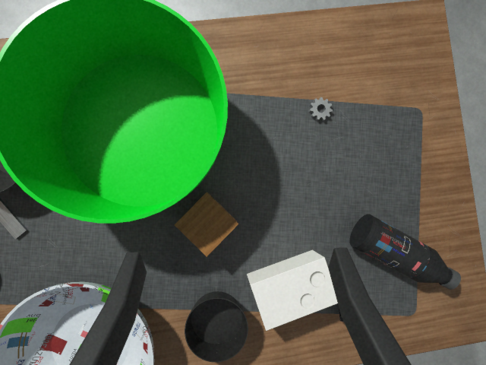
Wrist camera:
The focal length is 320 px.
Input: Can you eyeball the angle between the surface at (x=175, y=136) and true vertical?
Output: roughly 90 deg
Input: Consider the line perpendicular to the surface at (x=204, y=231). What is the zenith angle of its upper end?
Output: roughly 0 deg
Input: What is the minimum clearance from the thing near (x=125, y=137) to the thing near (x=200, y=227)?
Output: roughly 0.6 inches
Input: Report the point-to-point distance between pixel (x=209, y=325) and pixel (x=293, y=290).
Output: roughly 5.7 inches
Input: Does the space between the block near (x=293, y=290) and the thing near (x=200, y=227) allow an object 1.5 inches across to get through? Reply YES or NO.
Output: YES
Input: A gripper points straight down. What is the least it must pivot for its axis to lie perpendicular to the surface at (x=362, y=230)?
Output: roughly 90 deg
